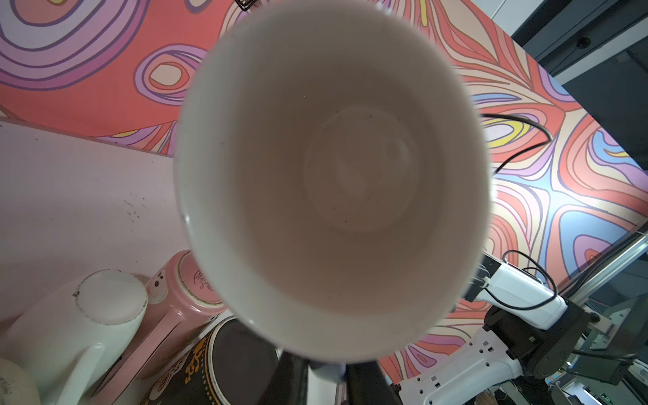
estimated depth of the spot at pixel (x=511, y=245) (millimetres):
656
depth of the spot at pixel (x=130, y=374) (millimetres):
205
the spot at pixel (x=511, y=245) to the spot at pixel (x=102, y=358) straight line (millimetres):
859
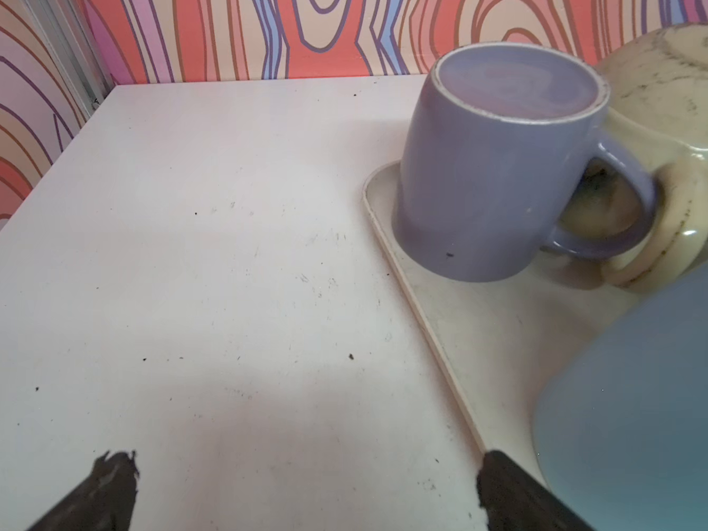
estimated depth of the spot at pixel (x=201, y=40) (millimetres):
373
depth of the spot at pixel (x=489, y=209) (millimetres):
180
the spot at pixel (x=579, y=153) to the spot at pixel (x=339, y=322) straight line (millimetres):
131
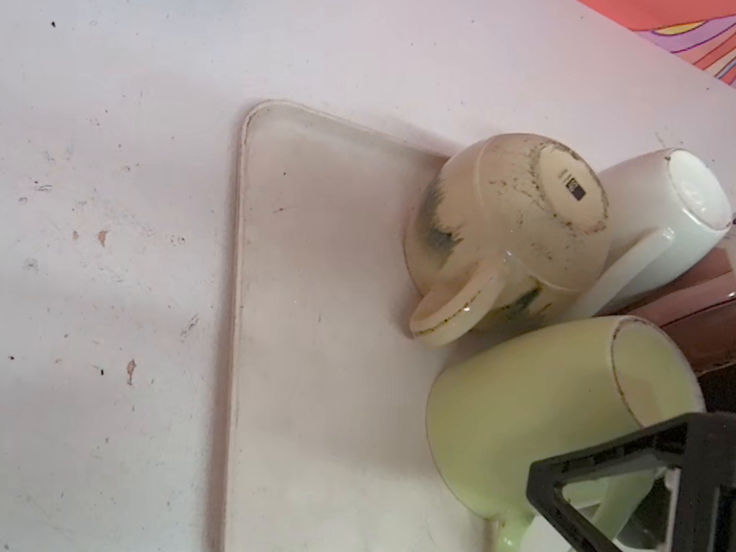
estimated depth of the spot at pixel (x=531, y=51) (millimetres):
566
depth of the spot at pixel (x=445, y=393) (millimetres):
320
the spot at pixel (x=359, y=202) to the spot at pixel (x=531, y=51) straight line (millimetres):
297
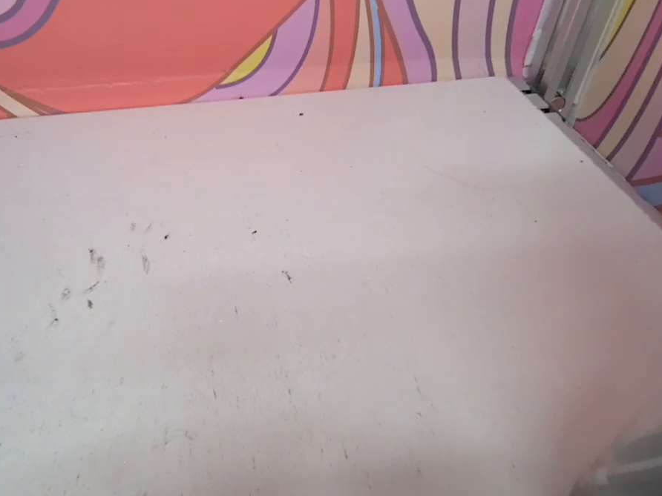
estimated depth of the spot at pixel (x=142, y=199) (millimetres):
283
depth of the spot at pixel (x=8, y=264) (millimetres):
237
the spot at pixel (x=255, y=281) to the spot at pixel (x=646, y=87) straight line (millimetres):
317
